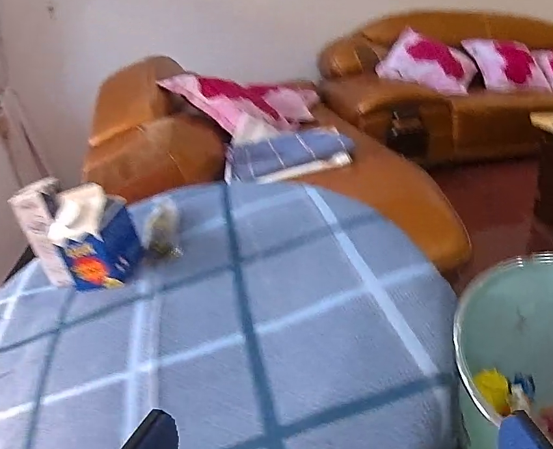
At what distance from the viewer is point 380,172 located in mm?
1078

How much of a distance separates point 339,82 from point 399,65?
357 millimetres

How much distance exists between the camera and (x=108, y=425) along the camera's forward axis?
0.834 ft

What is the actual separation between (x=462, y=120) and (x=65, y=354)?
1.925m

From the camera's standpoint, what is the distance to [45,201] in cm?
41.0

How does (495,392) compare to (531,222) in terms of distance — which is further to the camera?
(531,222)

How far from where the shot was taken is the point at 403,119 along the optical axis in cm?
177.1

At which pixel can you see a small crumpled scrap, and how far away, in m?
[161, 230], 0.485 m

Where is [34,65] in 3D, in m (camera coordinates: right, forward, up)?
(-1.626, 2.182, 1.130)

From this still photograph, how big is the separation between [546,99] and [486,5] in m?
1.184

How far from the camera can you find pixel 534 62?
2.020 metres

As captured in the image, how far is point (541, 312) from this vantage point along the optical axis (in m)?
0.333

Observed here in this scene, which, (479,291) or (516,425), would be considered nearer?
(516,425)

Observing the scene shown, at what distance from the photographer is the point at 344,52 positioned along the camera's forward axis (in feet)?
7.404

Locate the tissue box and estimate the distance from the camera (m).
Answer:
(89, 239), 0.406 m

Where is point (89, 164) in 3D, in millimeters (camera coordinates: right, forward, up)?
(-613, 1212, 216)

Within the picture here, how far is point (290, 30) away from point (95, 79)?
1278 mm

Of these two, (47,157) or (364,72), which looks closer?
(364,72)

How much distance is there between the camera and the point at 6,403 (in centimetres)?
29.7
